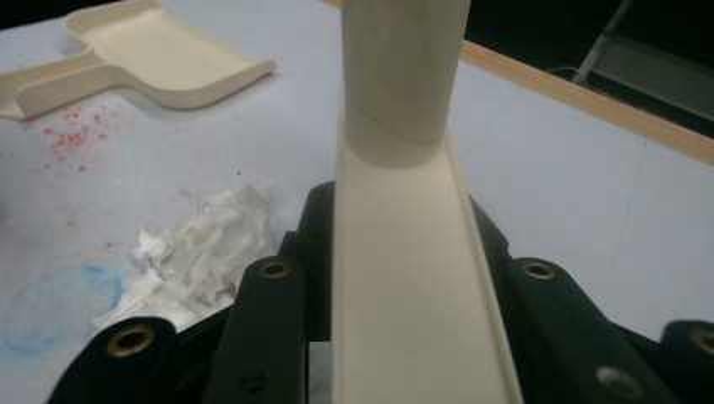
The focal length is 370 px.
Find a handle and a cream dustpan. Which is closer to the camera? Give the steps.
Handle: at (41, 88), depth ≈ 25.2 cm
Cream dustpan: at (147, 54), depth ≈ 32.6 cm
Comparison: 25.2 < 32.6
Closer to the camera: handle
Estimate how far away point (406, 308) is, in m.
0.069
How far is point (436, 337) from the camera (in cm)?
6.6
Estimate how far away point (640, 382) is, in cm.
4.8
